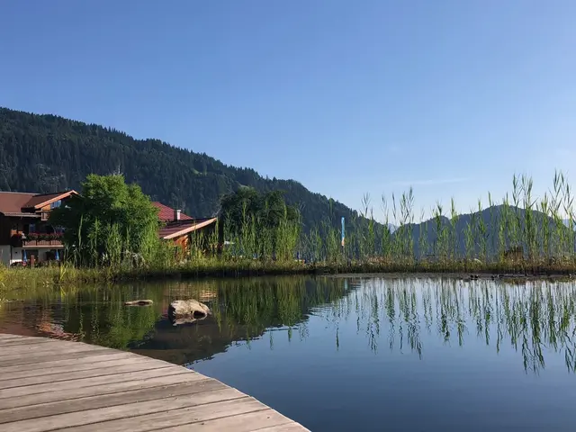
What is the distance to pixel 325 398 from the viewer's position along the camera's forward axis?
162 inches

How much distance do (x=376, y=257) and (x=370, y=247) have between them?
79 cm

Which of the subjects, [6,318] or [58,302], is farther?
[58,302]

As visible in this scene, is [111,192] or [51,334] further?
[111,192]

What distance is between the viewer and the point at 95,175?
25062 mm

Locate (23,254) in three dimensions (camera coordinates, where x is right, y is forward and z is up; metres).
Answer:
(-18.83, 36.16, -2.73)

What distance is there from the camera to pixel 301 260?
20578mm

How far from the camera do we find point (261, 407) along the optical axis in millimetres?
2404

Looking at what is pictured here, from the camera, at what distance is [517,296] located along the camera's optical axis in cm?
1012

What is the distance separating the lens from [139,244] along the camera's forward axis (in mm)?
21781

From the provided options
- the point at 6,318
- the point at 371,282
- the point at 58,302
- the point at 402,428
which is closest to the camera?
the point at 402,428

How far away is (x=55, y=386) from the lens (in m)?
2.79

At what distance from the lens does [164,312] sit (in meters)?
9.05

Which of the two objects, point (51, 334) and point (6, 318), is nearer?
point (51, 334)

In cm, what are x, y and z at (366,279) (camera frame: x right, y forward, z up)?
(247, 1588, -199)

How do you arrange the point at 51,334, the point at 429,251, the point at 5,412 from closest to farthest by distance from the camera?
the point at 5,412 → the point at 51,334 → the point at 429,251

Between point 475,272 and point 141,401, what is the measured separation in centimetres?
1504

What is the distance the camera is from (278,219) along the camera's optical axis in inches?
1586

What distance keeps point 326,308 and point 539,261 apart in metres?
8.69

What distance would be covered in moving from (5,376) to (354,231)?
669 inches

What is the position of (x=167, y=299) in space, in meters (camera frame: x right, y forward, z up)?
(-2.67, 11.29, -1.85)

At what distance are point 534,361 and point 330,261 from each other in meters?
14.0

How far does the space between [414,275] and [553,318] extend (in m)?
8.69
